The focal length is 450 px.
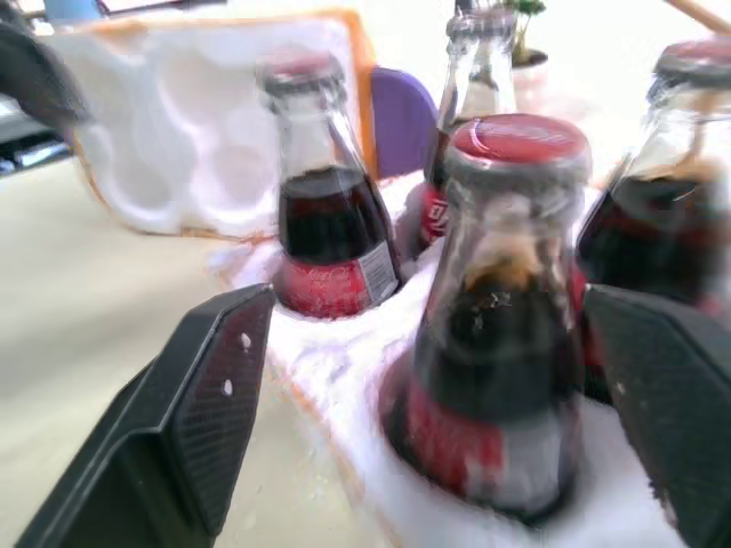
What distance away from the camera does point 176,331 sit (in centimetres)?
7.2

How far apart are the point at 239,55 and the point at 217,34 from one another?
0.02 meters

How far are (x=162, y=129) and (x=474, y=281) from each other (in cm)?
32.4

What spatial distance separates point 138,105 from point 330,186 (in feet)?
0.80

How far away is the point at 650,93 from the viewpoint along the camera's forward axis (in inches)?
5.21

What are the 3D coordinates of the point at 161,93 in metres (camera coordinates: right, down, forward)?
(-0.147, -0.133, 0.333)

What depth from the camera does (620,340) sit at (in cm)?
8.5

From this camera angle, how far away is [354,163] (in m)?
0.18

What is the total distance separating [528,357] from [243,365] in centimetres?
6.9

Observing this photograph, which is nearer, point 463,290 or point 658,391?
point 658,391

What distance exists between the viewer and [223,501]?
70mm

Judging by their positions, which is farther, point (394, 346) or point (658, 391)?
point (394, 346)

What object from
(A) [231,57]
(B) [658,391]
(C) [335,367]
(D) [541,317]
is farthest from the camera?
(A) [231,57]

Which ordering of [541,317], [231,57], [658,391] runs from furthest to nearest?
[231,57] → [541,317] → [658,391]

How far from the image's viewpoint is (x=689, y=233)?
0.14 meters

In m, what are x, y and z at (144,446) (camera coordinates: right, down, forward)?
(-0.027, 0.022, 0.056)

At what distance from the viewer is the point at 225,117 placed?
0.34 meters

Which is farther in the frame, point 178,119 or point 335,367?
point 178,119

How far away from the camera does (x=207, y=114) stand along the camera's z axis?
34.0cm

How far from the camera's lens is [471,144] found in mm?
102

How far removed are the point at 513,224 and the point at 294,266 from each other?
0.11 metres

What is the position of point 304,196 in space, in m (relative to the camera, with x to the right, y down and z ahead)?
(-0.022, -0.030, 0.180)

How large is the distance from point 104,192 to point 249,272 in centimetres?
26.4
